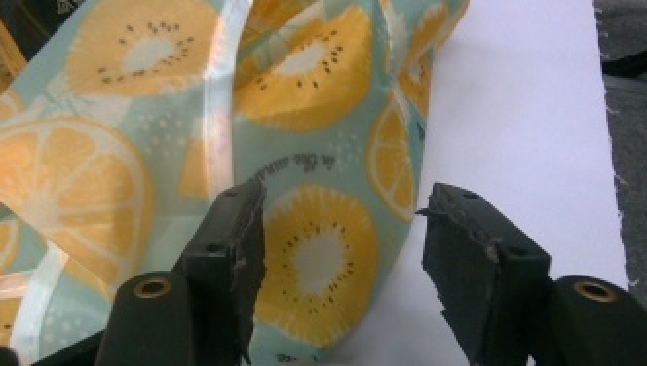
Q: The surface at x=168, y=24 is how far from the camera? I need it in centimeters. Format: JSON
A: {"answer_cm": 12}
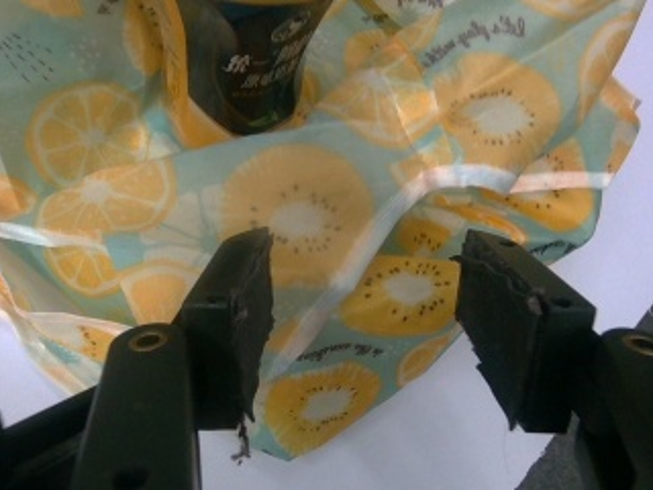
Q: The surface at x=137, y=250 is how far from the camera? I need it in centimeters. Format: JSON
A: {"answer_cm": 12}
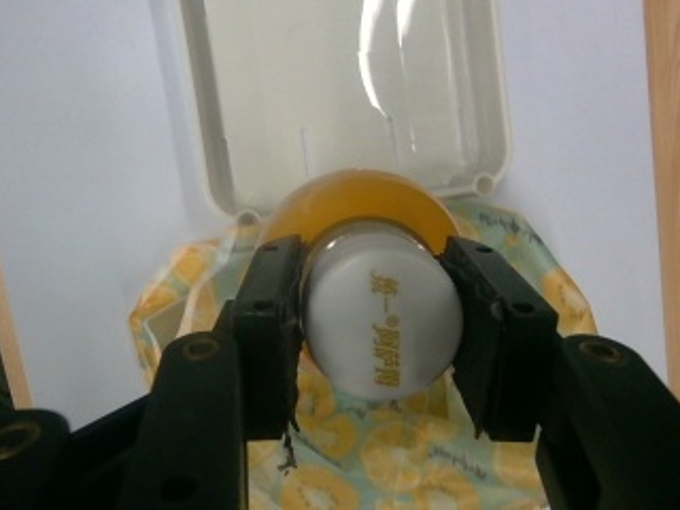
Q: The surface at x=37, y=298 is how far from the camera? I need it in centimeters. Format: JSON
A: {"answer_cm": 30}
